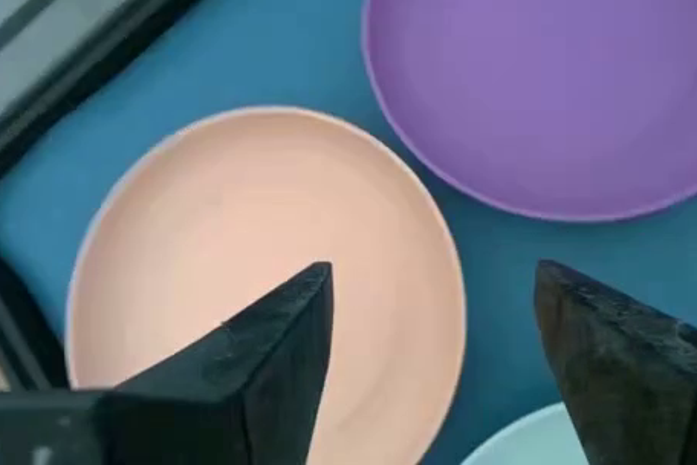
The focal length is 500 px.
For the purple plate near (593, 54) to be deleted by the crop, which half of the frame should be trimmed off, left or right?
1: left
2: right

2

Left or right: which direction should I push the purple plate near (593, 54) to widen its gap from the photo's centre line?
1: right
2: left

1

